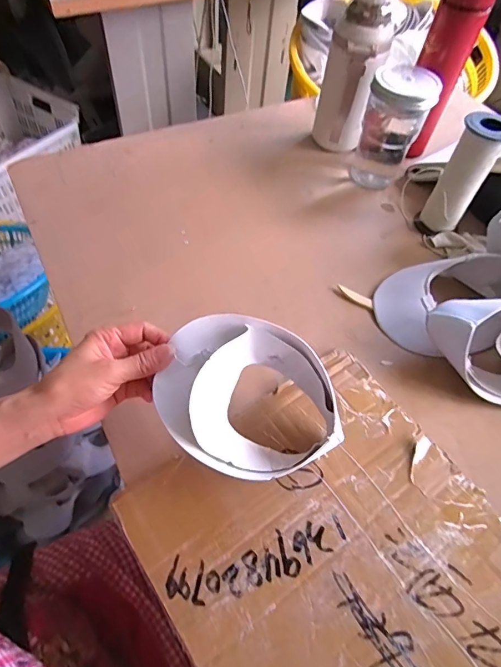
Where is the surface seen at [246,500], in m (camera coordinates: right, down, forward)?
(-0.004, 0.146, 0.358)

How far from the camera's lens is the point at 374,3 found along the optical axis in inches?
21.67

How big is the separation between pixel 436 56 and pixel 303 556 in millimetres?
651

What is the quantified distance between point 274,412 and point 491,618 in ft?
0.77

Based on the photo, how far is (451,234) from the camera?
0.58m

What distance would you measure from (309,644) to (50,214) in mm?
560

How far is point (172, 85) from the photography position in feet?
5.05

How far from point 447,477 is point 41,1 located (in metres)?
1.52

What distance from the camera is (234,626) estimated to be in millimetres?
304

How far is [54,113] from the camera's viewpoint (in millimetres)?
1607

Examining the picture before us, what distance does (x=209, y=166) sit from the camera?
24.40 inches

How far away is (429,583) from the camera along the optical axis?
335 millimetres

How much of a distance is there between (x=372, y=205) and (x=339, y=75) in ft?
0.60

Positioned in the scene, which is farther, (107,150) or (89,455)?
(89,455)

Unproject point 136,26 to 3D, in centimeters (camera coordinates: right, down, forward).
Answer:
(-33.9, -91.0, 126.6)

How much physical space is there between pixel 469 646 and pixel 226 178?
58.1 centimetres

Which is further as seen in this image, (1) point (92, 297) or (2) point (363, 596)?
(1) point (92, 297)

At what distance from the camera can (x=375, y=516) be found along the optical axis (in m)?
0.36

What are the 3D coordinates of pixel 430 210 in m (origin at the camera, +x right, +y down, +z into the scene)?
(0.242, -0.165, 0.582)

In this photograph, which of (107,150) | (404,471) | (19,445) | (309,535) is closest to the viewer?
(19,445)

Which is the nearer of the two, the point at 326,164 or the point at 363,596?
the point at 363,596

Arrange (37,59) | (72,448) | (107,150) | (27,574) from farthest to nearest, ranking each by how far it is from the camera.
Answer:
(37,59)
(72,448)
(107,150)
(27,574)

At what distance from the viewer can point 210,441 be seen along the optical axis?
33.1cm
